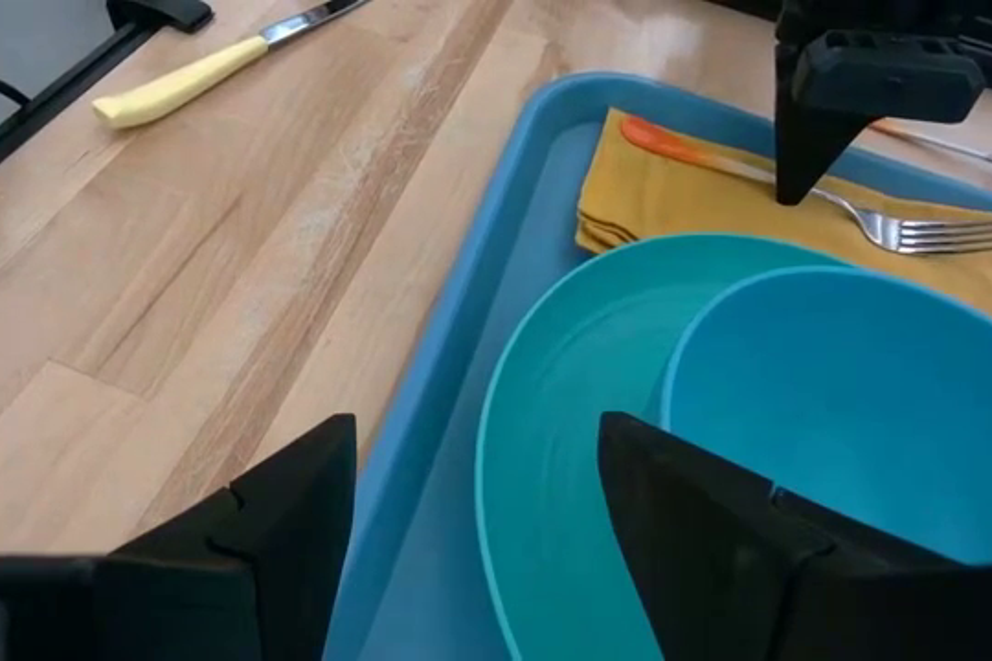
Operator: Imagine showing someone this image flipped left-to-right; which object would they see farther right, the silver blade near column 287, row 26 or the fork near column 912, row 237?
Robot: the silver blade
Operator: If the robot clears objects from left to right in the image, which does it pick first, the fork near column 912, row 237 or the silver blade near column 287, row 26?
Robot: the silver blade
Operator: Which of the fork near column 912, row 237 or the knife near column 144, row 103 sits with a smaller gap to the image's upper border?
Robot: the knife
